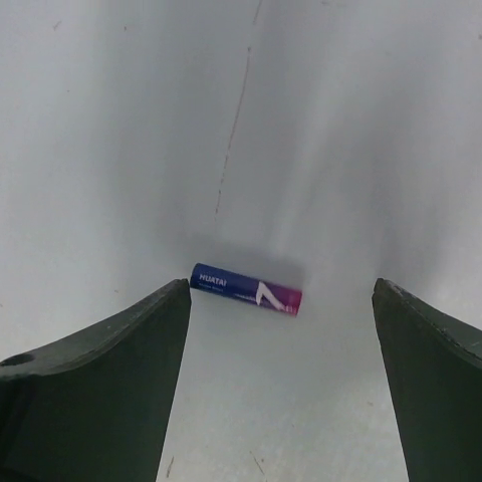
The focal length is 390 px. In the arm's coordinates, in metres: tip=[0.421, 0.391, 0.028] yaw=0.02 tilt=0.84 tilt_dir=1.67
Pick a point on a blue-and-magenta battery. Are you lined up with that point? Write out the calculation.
Blue-and-magenta battery: pixel (247, 288)
Where the gripper would land if it went straight down: (281, 286)
Gap right in the image: about -0.014 m
Gap up in the image: about -0.001 m
Image right, in the arm's axes = (cos(yaw), sin(yaw)) = (cos(0.02), sin(0.02)) = (1.000, 0.020)
Image up, in the arm's axes = (-sin(yaw), cos(yaw)) = (-0.020, 1.000)
Move = gap right * image right + gap up * image up = -0.014 * (1.000, 0.020) + (-0.001) * (-0.020, 1.000) = (-0.014, -0.001) m
New position = tip + move = (0.421, 0.391) + (-0.014, -0.001) = (0.407, 0.390) m
Distance to move = sqrt((-0.014)^2 + (-0.001)^2) = 0.014 m
Lined up (within 0.02 m)? 0.014 < 0.02, so yes
